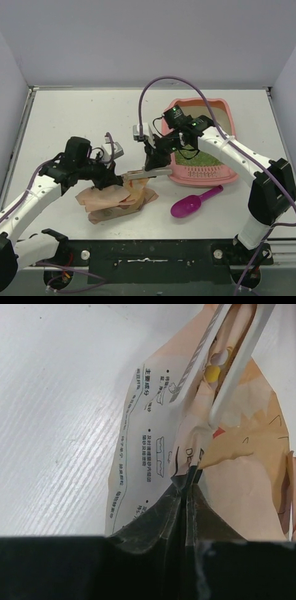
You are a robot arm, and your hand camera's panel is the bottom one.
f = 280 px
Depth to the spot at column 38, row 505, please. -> Depth: 25.5 centimeters.
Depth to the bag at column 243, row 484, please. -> Depth: 16.4 centimeters.
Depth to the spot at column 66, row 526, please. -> Depth: 25.6 centimeters.
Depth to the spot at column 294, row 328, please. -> Depth: 27.5 centimeters.
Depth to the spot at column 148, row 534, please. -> Depth: 8.0 centimeters.
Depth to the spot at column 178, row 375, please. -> Depth: 17.5 centimeters.
